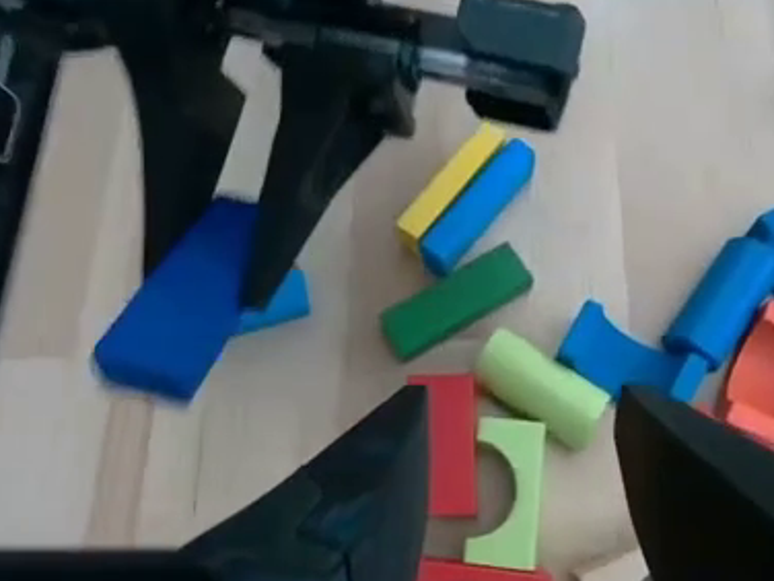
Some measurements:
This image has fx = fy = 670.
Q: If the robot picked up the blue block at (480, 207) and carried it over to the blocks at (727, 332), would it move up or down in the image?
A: Down.
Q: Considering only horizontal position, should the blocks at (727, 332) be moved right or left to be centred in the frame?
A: Left.
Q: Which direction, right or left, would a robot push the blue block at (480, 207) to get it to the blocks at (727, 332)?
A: Right.
